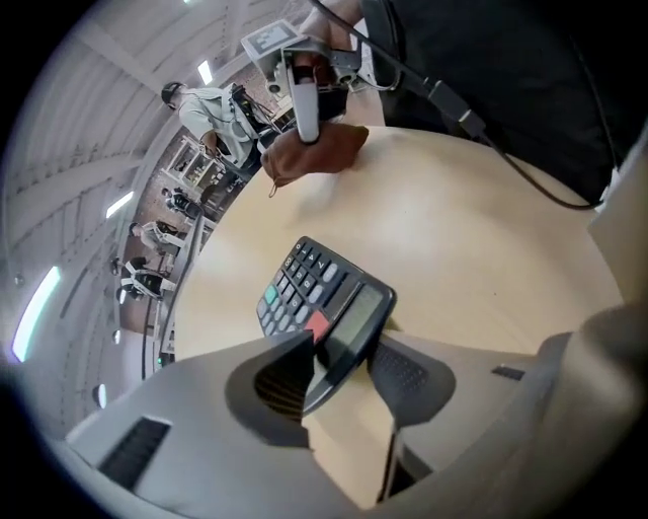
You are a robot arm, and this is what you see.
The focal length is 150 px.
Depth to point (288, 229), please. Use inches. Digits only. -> 8.8
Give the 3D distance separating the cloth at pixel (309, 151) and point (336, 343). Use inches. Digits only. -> 8.5
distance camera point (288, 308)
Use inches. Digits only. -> 4.8
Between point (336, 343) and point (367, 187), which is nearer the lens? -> point (336, 343)
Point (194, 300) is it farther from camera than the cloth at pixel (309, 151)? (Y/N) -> Y
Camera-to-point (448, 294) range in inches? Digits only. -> 3.8
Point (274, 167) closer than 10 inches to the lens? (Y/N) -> Y
